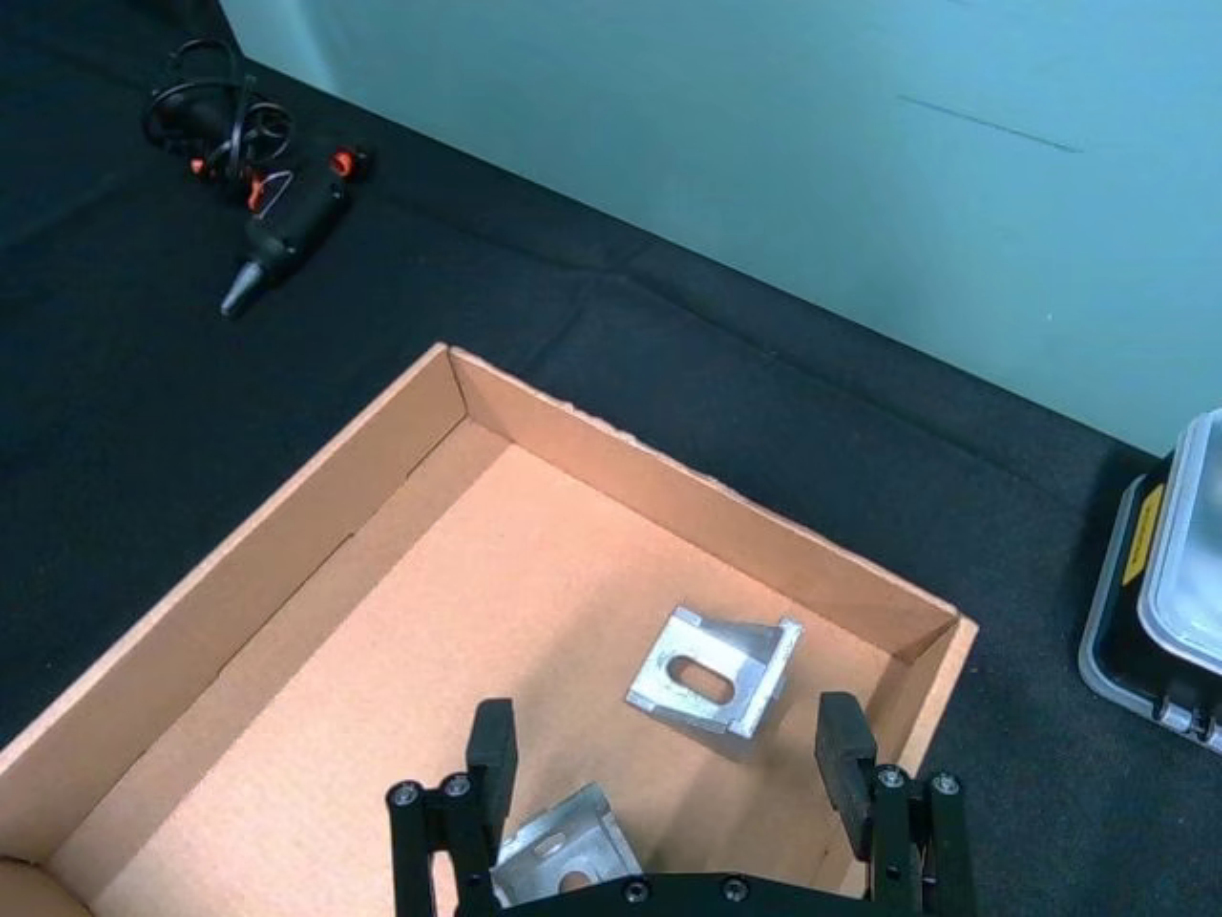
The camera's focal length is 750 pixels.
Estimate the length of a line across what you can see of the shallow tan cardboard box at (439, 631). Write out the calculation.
Real span ~ 24.0 cm
Opposite edges: (130, 631), (974, 631)
Span in pixels = 974 - 130 = 844 px
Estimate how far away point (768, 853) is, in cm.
21.2
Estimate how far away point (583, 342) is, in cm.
32.8
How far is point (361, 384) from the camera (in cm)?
32.0
